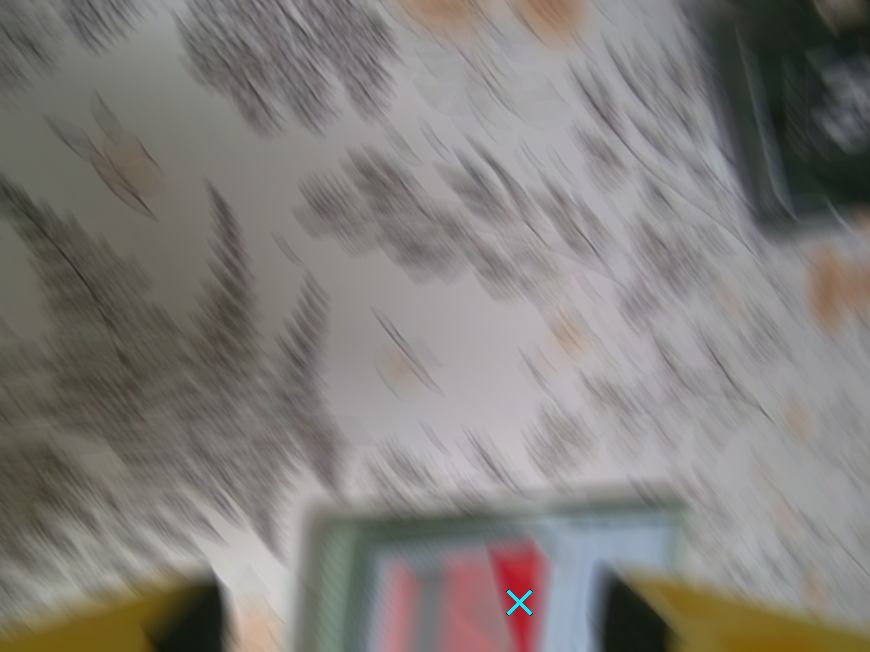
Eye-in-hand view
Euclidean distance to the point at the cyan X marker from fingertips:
8.6 centimetres
